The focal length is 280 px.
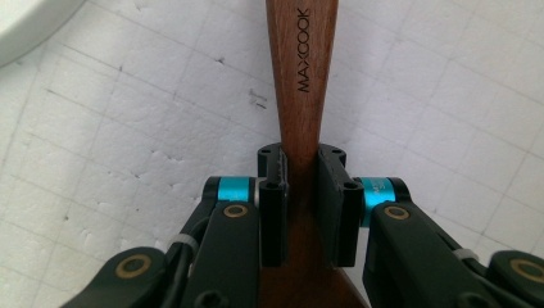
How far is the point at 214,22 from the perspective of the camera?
10.9 cm

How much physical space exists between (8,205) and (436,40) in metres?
0.190

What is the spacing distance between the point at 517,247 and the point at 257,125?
0.127 metres

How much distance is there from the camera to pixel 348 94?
0.371 ft

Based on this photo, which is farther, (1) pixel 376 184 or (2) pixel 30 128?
(2) pixel 30 128

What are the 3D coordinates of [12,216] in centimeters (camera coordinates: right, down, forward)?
(-11.0, 2.6, 11.7)

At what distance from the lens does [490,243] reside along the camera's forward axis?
122 millimetres

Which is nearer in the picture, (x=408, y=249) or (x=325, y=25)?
(x=408, y=249)

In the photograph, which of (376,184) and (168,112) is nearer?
(376,184)

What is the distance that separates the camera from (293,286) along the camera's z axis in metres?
0.097

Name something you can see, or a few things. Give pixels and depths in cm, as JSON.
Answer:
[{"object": "wooden spoon", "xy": [302, 71], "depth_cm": 7.9}]

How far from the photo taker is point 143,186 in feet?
0.382

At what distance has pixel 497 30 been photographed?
11.1 centimetres

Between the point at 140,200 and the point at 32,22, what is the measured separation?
0.077m

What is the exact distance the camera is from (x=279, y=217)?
0.233 ft

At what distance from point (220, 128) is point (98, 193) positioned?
0.192 ft

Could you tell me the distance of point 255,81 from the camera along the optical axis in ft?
0.367

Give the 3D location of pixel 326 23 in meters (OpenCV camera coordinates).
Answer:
(0.015, -0.036, 0.076)
